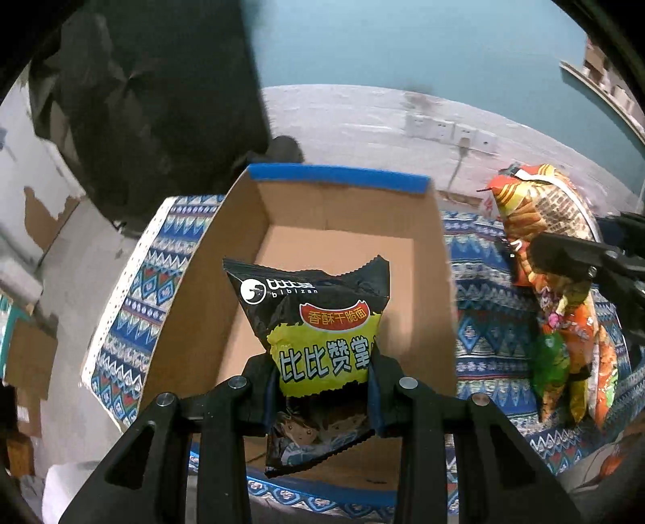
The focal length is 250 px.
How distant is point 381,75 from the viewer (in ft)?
1.882

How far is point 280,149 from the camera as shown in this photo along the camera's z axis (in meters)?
0.794

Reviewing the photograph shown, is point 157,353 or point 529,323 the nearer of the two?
point 157,353

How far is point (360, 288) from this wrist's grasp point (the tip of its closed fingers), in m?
0.035

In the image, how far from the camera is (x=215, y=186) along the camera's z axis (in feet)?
2.157

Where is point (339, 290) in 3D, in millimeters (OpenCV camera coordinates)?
(8, 8, 106)

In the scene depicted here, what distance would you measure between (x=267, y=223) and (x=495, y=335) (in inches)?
13.77

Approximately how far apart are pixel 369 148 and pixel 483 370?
2.719 ft

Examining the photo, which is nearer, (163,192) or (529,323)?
(529,323)

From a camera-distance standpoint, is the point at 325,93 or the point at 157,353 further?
the point at 325,93

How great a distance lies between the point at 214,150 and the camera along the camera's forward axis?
1.942 ft

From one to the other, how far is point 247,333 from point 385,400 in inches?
9.50

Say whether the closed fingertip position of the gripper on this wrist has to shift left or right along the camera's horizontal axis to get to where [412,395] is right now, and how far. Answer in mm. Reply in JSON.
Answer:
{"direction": "right", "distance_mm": 30}

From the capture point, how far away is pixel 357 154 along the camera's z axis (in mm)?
860

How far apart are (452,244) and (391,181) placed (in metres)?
0.137

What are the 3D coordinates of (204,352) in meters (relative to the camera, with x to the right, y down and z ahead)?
(-0.123, 0.086, 0.233)

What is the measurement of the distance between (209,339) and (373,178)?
255mm

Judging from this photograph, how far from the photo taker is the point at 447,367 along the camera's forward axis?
0.151 m

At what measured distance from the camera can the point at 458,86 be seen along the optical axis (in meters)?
0.518

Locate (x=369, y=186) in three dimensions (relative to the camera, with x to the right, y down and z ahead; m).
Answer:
(0.056, -0.099, 0.274)

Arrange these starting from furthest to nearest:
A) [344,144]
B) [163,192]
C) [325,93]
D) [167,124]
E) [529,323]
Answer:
[344,144] → [325,93] → [163,192] → [167,124] → [529,323]

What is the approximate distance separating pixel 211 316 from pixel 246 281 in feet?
0.591

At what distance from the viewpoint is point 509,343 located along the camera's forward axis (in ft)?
0.775

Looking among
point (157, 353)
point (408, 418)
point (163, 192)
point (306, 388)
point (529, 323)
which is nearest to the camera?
point (408, 418)

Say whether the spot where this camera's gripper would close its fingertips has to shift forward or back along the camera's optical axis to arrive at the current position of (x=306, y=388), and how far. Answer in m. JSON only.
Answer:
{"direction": "back", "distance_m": 0.045}

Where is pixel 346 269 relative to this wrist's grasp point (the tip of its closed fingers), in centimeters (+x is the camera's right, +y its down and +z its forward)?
(3.4, -3.8, 19.2)

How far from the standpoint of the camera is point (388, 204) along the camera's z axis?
0.290 metres
